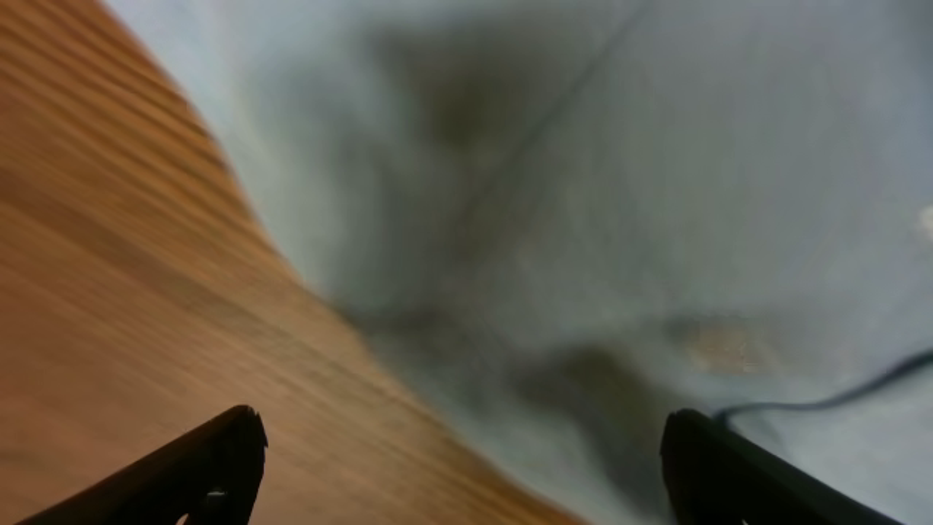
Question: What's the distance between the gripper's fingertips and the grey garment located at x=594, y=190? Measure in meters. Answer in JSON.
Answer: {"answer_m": 0.068}

